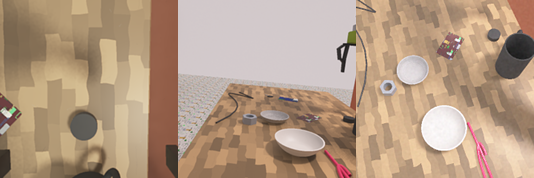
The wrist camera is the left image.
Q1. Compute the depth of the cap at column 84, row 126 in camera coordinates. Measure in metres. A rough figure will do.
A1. 0.30 metres

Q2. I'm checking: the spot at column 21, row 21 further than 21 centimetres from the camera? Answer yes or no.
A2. yes

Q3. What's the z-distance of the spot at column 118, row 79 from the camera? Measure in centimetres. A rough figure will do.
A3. 31 centimetres

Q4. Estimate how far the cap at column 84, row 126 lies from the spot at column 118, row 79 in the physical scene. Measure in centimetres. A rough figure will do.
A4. 8 centimetres

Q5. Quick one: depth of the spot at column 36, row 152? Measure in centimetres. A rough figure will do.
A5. 32 centimetres

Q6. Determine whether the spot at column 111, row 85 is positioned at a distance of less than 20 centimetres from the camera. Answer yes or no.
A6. no

